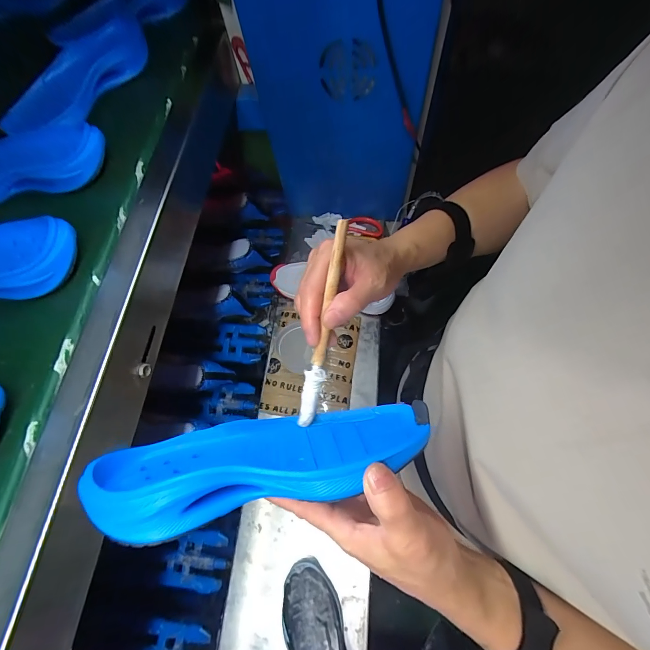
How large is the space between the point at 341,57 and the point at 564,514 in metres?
0.64

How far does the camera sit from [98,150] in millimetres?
392

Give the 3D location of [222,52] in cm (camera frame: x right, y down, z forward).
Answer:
(-18.1, -48.2, 58.7)

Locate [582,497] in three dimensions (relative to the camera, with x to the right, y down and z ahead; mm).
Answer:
(148, 99, 191)

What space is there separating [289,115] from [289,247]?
0.31 metres

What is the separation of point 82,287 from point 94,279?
14 millimetres

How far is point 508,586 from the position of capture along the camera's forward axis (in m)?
0.26

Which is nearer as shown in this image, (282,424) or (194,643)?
(282,424)

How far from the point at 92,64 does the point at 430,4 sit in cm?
58.2

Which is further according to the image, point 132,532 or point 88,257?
point 88,257

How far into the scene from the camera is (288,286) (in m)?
0.77

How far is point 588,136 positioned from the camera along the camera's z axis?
23.3 cm

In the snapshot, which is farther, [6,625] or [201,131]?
[201,131]

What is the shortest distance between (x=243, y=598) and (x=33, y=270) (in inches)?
23.21

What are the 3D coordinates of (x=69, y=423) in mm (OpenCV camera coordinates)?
(-229, 88, 298)

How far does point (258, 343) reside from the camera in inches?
30.91

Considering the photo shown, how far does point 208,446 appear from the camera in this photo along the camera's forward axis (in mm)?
281

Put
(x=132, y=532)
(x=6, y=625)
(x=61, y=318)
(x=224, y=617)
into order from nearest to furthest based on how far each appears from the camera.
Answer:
(x=132, y=532) → (x=6, y=625) → (x=61, y=318) → (x=224, y=617)

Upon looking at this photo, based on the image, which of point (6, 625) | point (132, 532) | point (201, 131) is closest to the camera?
point (132, 532)

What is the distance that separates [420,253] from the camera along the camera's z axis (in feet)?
1.11

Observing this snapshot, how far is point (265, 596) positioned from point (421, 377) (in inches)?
19.22

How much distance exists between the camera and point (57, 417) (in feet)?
1.00

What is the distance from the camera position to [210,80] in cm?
61.2
